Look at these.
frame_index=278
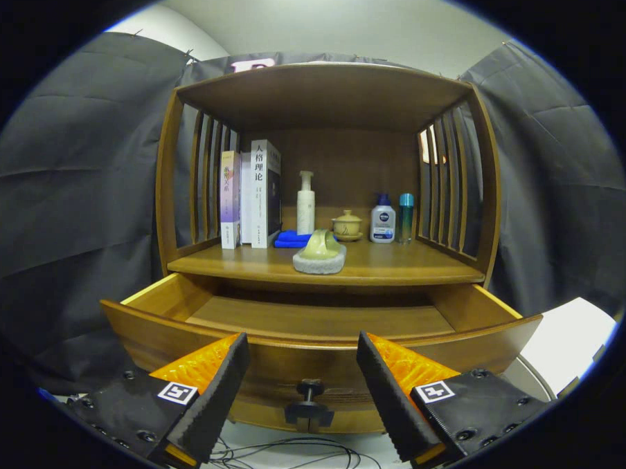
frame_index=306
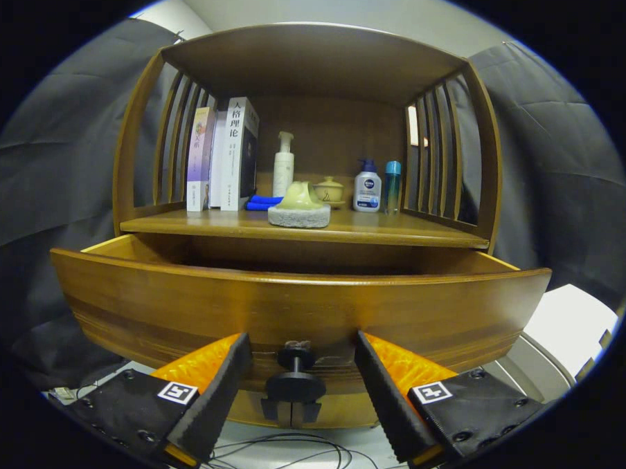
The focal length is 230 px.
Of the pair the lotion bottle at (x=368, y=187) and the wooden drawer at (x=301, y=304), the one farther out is the lotion bottle.
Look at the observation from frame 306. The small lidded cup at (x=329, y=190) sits 19.1 in from the camera.
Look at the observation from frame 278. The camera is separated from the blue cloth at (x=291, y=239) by 19.0 in.
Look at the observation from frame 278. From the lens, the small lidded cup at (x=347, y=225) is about 21.3 in away.
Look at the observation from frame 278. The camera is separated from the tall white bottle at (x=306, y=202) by 21.0 in.
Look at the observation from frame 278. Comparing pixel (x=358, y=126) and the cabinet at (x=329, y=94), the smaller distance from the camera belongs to the cabinet at (x=329, y=94).
